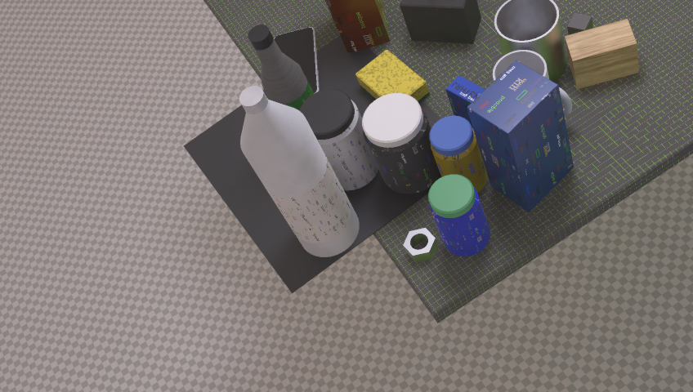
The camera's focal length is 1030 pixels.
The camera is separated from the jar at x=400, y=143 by 1.35 meters.
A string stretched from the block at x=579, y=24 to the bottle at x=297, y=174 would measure 0.51 meters.
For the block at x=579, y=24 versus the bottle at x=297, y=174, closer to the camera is the bottle.
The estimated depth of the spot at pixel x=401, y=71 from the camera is 1.53 meters.
